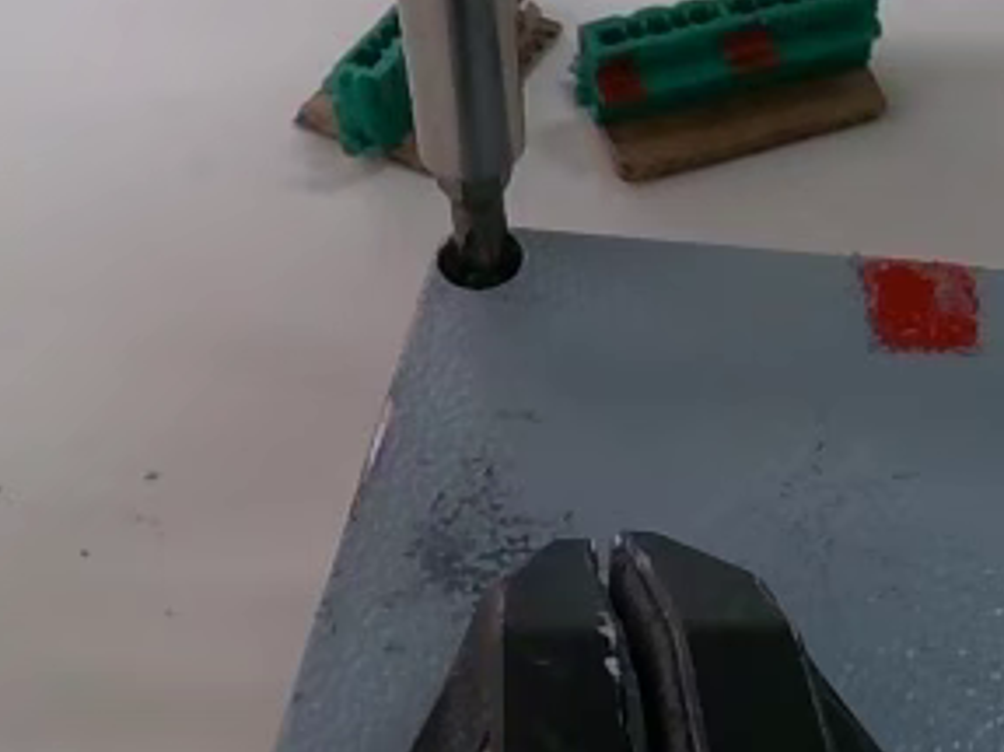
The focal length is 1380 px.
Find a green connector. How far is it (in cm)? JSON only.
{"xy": [648, 61], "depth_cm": 20.7}
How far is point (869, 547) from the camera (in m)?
0.10
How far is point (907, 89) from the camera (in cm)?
22.3
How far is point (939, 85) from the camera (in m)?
0.22
